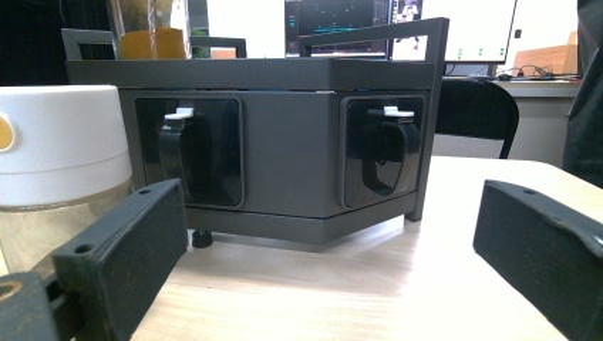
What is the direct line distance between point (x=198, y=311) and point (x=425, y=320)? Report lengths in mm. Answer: Best guess: 122 millimeters.
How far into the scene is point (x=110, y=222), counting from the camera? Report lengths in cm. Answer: 6.8 centimeters from the camera.
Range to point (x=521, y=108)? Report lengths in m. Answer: About 1.460 meters.
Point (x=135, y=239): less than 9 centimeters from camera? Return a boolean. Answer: true
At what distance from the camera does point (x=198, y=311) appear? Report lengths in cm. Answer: Maybe 16.8 centimeters.
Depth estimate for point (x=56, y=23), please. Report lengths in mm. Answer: Around 1348 millimeters.
